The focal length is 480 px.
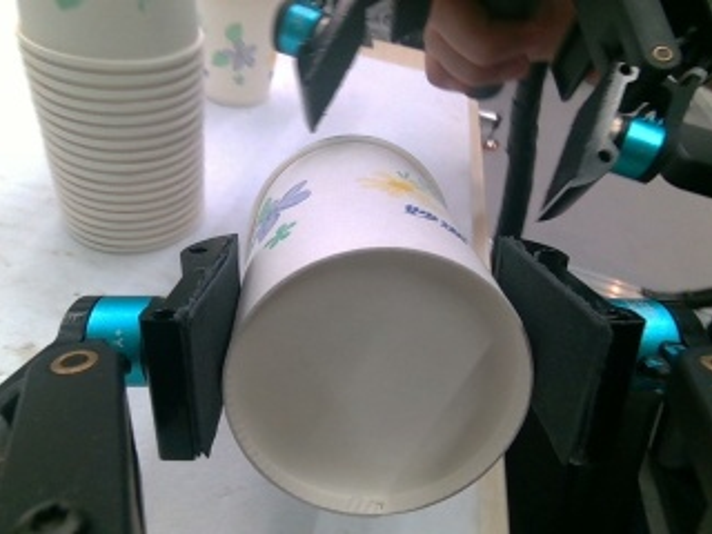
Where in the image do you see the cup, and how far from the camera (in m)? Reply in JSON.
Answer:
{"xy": [377, 368], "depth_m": 0.079}

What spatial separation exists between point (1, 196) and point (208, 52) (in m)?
0.164

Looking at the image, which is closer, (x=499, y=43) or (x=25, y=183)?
(x=499, y=43)

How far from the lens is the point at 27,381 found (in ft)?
0.199

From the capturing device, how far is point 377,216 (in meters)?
0.084

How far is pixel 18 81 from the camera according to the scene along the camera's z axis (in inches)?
12.92

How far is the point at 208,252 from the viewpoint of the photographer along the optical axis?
0.093 metres

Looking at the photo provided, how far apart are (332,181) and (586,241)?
52.41 inches

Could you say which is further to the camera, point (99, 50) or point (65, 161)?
point (65, 161)

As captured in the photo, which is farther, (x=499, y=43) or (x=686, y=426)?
(x=499, y=43)

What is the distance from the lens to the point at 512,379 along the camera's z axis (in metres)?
0.080

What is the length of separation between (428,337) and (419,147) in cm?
31.4

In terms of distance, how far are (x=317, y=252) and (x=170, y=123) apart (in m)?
0.156

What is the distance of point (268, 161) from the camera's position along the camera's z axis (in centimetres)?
31.6

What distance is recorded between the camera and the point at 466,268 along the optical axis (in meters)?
0.075

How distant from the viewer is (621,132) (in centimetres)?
13.0

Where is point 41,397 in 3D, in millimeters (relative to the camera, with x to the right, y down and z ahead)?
(-40, 17, 58)

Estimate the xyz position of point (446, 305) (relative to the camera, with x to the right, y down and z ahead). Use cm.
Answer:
(1.4, 0.6, 7.7)
